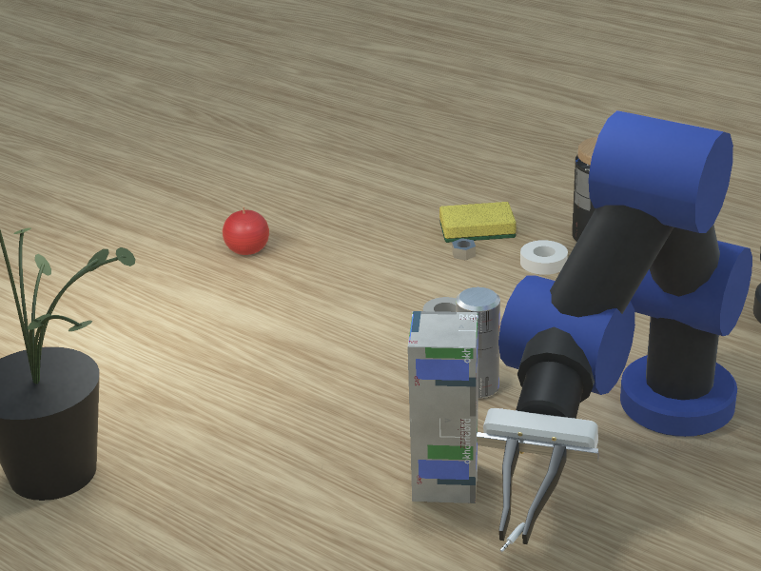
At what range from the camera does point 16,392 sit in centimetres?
147.3

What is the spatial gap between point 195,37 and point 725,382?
1.576m

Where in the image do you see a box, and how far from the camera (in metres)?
(443,405), 1.417 metres

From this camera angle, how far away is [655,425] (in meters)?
1.573

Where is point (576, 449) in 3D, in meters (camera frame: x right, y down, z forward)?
(0.193, 0.161, 1.316)

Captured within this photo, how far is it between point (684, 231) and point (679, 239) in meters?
0.012

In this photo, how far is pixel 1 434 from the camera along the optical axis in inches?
57.13

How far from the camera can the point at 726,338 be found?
1.750 metres

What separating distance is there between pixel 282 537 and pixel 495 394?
35.5 centimetres

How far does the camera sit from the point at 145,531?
1.460 m

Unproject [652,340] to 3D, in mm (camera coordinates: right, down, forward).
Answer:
(318, 64, 1570)

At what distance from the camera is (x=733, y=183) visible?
213.6cm

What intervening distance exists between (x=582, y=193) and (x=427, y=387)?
24.49 inches

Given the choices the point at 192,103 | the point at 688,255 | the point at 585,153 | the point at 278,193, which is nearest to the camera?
the point at 688,255

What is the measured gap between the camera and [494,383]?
5.393ft

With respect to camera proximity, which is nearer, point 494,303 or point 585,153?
point 494,303

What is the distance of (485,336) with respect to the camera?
160.1cm

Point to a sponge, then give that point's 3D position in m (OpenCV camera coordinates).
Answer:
[478,222], at (0.145, -0.094, 1.994)

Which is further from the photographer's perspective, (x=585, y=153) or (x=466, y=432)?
(x=585, y=153)
